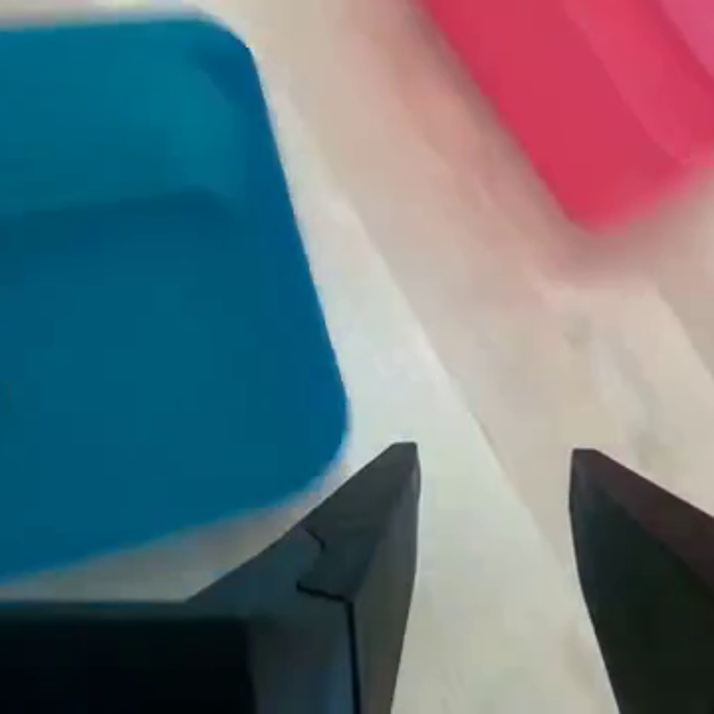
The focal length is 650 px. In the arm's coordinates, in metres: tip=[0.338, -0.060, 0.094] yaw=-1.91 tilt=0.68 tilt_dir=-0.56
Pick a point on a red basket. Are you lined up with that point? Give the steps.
Red basket: pixel (609, 137)
Where the gripper would land if it went straight down: (414, 513)
Offset right in the picture ≈ 0.055 m
Offset up in the picture ≈ 0.116 m
Picture right, in the arm's axes = (cos(yaw), sin(yaw)) = (cos(-1.91), sin(-1.91)) = (-0.333, -0.943)
Picture up, in the arm's axes = (-sin(yaw), cos(yaw)) = (0.943, -0.333)
Move = offset right · picture right + offset up · picture up = 0.055 · (-0.333, -0.943) + 0.116 · (0.943, -0.333) = (0.091, -0.090) m
Target = tip + move = (0.338, -0.060) + (0.091, -0.090) = (0.429, -0.150) m
Length of the move = √(0.091² + (-0.090)²) = 0.128 m
Lined up (within 0.02 m)? 0.128 ≥ 0.02, so no
